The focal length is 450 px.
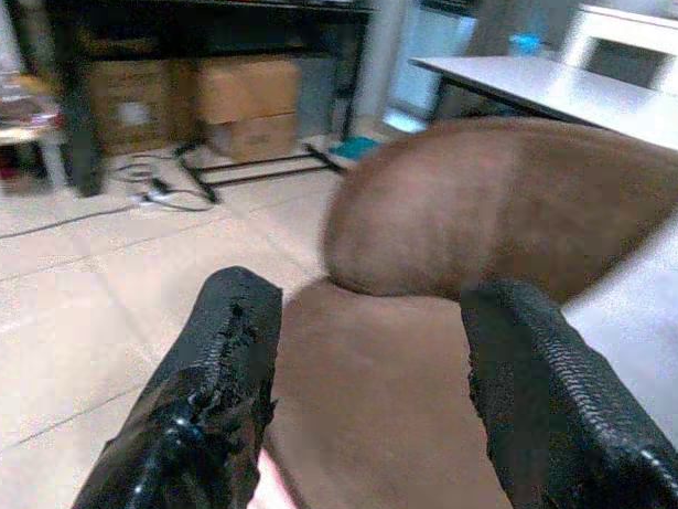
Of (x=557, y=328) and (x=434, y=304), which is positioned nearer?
(x=557, y=328)

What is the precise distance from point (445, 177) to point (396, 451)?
47.6cm

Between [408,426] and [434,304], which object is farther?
[434,304]

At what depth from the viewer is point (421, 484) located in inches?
22.29

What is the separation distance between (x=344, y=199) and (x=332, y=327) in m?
0.23

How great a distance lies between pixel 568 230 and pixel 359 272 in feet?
1.22

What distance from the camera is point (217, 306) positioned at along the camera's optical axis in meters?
0.07

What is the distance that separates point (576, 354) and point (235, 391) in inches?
1.97

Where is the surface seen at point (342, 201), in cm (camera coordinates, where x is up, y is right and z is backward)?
(9.5, 0.7, -82.0)

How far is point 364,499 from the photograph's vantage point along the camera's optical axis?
55.4cm

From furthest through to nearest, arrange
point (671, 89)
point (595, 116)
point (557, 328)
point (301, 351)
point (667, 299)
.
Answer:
point (671, 89), point (595, 116), point (301, 351), point (667, 299), point (557, 328)

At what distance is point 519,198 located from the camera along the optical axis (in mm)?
818

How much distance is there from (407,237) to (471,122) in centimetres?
26.5

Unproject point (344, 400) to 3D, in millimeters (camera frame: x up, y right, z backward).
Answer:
(-210, 8, -649)

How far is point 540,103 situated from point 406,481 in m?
0.79

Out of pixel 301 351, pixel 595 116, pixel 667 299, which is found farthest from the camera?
pixel 595 116

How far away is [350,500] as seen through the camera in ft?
1.82

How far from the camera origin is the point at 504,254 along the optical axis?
836mm

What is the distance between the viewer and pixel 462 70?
1100 millimetres

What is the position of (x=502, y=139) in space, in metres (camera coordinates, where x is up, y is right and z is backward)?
(0.213, 0.305, -0.838)

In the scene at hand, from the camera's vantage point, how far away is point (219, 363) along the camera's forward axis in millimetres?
63

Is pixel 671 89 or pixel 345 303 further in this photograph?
pixel 671 89

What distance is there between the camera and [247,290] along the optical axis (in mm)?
82
